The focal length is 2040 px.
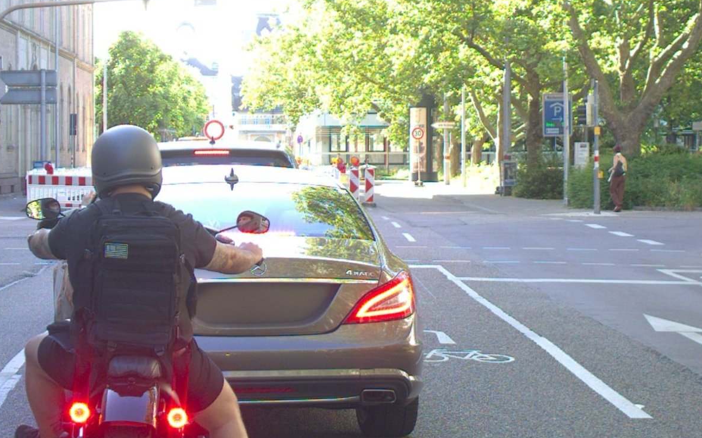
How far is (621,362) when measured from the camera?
15.1m

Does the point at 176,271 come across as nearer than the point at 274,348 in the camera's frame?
Yes

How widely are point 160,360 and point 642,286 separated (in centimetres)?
1749

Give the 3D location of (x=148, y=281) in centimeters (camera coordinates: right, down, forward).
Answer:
(-70, 21, 704)

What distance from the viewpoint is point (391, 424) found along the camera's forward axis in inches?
413

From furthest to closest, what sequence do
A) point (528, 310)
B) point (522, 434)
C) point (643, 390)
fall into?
point (528, 310) → point (643, 390) → point (522, 434)

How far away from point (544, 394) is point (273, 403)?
374cm

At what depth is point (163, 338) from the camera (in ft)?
23.2

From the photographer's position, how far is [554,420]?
38.6ft

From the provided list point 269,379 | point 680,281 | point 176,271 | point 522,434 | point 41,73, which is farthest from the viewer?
point 41,73

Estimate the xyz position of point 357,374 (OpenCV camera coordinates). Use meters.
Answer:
(0.03, 0.73, 9.72)

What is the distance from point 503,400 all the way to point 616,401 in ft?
2.29

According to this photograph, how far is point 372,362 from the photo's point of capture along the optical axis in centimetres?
969

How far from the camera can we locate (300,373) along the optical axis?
31.4 ft

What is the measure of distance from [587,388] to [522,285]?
1045 cm

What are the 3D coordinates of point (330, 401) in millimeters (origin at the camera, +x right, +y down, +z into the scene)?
(-99, 867, 9754)

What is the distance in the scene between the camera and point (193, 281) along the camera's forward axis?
714 cm

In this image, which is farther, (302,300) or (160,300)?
(302,300)

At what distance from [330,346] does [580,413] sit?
2.75m

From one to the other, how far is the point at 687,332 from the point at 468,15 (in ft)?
183

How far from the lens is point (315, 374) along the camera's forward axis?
9.68 metres

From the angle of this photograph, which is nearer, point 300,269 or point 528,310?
point 300,269

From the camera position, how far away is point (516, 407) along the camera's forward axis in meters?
12.4
